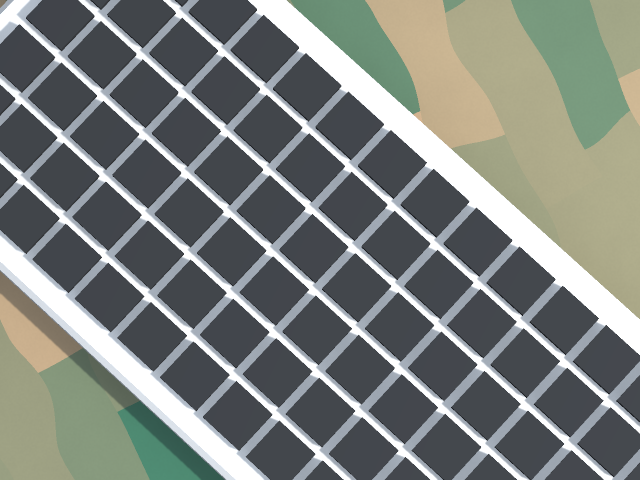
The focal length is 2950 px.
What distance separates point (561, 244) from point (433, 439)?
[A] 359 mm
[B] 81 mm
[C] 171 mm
B

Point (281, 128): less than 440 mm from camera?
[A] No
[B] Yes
A

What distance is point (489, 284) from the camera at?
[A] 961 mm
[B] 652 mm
A

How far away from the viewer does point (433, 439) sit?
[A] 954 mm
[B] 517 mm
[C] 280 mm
A

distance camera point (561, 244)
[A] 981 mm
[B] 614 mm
A

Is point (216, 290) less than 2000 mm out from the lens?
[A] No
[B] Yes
B

